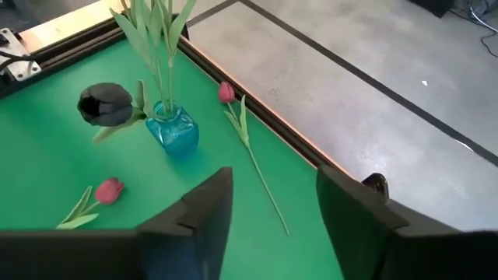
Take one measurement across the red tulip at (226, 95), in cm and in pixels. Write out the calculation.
Physical size: about 4.6 cm
Edge pixels: (226, 82), (226, 103)
Apparent size = 103 - 82 = 21 px
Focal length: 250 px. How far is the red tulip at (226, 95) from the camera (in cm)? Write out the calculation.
Depth = focal length * physical size / apparent size = 250 * 4.6 / 21 = 54.8 cm
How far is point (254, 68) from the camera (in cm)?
176.4
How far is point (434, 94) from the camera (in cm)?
171.1
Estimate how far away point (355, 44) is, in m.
1.933
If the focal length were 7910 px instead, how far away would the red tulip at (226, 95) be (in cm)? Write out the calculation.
Depth = focal length * physical size / apparent size = 7910 * 4.6 / 21 = 1732.7 cm
